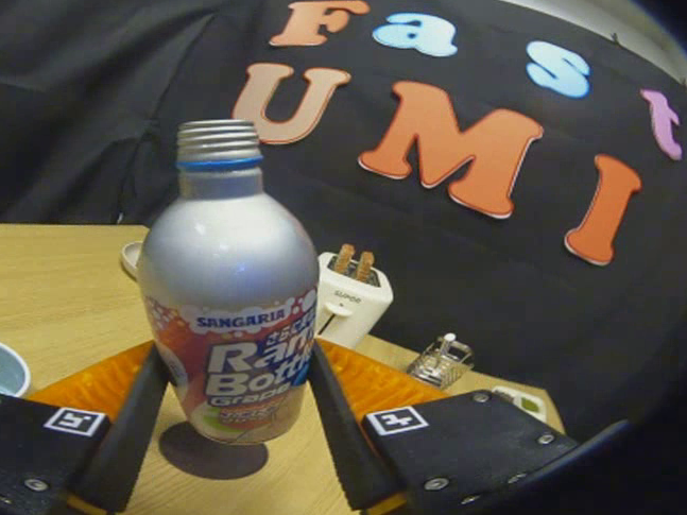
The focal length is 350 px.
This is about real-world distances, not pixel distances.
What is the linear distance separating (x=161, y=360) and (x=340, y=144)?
27.15 inches

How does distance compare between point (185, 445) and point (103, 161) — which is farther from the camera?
point (103, 161)

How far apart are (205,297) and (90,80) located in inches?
31.45

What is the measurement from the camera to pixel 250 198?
0.101 metres

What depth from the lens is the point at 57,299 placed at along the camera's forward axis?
303mm

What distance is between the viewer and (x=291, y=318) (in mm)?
108

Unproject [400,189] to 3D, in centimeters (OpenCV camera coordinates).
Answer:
(12.4, -15.6, 70.9)

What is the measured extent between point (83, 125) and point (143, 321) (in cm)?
58.0

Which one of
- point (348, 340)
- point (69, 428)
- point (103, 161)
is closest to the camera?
point (69, 428)

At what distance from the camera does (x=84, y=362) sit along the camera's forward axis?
0.245 metres

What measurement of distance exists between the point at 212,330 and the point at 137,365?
47 millimetres

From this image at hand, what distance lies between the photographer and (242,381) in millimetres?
111

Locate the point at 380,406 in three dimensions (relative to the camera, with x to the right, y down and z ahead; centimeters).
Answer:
(1.5, 5.4, 10.3)

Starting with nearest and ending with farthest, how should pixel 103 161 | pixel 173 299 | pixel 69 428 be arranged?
pixel 69 428 → pixel 173 299 → pixel 103 161

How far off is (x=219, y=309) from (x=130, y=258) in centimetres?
51.6

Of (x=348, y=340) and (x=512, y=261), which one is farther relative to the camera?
(x=512, y=261)

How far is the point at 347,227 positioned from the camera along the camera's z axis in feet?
2.427

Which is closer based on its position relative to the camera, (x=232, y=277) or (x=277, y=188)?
(x=232, y=277)

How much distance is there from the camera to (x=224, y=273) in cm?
9.1

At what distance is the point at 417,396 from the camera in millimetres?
109

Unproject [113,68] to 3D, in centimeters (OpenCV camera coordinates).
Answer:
(-49.3, -50.3, 55.0)

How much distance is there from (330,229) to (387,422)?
0.673 metres

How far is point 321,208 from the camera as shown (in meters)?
0.748
